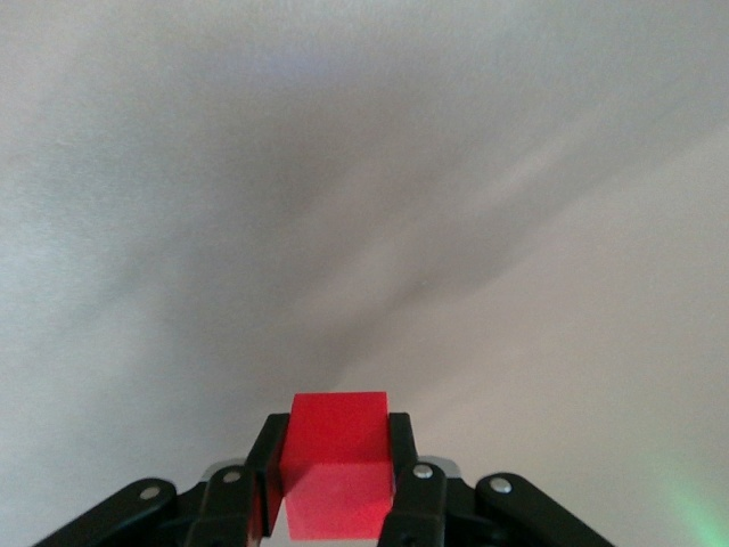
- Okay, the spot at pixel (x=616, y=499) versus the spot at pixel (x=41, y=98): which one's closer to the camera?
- The spot at pixel (x=41, y=98).
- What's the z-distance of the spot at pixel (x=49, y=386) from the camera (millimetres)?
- 239 mm.
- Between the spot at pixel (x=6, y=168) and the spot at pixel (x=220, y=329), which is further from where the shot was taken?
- The spot at pixel (x=220, y=329).
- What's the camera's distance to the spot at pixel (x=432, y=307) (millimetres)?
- 232 mm.
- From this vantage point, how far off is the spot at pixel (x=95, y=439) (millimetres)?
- 263 mm.
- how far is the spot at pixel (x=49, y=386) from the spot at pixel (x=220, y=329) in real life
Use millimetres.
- 103 mm.
